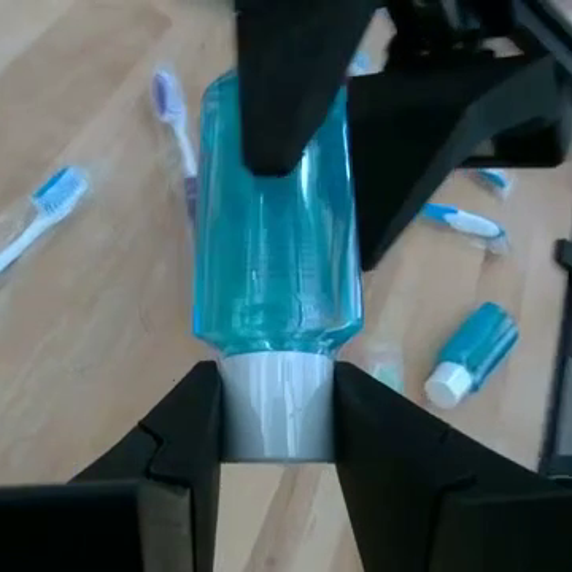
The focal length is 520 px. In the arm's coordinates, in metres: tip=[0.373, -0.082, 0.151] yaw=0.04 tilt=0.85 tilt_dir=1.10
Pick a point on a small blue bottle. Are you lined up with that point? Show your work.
Small blue bottle: at (277, 239)
Spot straight below the gripper: (277, 380)
Offset right in the picture ≈ -0.011 m
Offset up in the picture ≈ 0.022 m
Picture right, in the arm's axes = (cos(yaw), sin(yaw)) = (cos(0.04), sin(0.04)) = (0.999, 0.040)
Picture up, in the arm's axes = (-sin(yaw), cos(yaw)) = (-0.040, 0.999)
Move = offset right × picture right + offset up × picture up = -0.011 × (0.999, 0.040) + 0.022 × (-0.040, 0.999) = (-0.012, 0.022) m
New position = tip + move = (0.373, -0.082) + (-0.012, 0.022) = (0.361, -0.060) m
Distance to move = √((-0.012)² + 0.022²) = 0.025 m
Lined up (within 0.02 m)? 0.025 ≥ 0.02, so no
